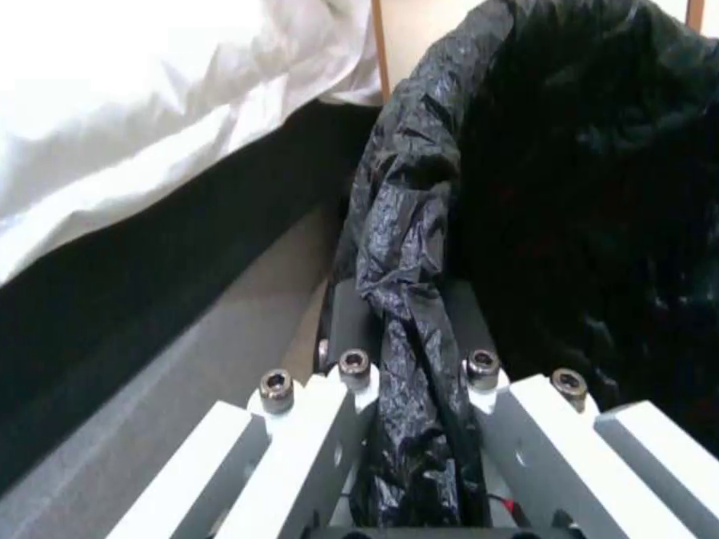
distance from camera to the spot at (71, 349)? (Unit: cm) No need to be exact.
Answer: 33 cm.
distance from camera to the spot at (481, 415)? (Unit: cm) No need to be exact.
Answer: 9 cm.
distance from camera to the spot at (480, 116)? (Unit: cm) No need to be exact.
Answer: 14 cm.
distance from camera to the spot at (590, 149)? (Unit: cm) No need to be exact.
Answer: 18 cm.
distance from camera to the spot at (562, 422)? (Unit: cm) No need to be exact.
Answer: 7 cm.
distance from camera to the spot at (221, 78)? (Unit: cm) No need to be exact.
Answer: 37 cm.
